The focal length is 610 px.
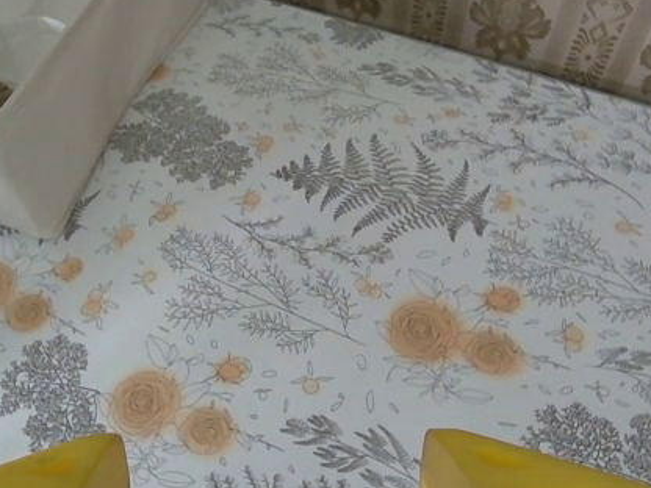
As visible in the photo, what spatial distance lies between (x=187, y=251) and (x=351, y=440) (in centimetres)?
16.8

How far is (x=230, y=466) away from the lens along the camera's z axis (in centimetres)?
33.2

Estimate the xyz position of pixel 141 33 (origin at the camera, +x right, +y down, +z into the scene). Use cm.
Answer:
(-14.9, -17.1, 48.0)

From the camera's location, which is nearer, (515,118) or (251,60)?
(515,118)

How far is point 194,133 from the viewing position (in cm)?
48.5

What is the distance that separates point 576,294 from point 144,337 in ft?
0.90

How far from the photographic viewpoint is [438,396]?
35.9 centimetres

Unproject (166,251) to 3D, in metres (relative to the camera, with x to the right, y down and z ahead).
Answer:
(-0.111, 0.005, 0.417)

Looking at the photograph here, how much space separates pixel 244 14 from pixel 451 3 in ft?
0.63

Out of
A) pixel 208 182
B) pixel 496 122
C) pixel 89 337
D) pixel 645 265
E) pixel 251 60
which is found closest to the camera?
pixel 89 337

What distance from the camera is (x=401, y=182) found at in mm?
455

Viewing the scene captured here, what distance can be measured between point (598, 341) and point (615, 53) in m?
0.26

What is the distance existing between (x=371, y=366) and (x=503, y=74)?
0.969ft

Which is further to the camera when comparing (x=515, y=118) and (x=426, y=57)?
(x=426, y=57)

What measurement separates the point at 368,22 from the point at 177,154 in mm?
251

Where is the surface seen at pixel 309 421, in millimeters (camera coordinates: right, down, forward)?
(-10, 100, 348)

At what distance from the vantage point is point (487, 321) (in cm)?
38.8

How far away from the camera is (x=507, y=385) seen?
1.195 ft

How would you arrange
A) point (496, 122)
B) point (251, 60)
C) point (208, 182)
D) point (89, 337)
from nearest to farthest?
1. point (89, 337)
2. point (208, 182)
3. point (496, 122)
4. point (251, 60)

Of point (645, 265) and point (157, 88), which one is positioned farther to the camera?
point (157, 88)

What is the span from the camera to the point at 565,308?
0.40 m

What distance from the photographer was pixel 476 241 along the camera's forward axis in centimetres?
42.5

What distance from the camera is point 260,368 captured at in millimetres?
367
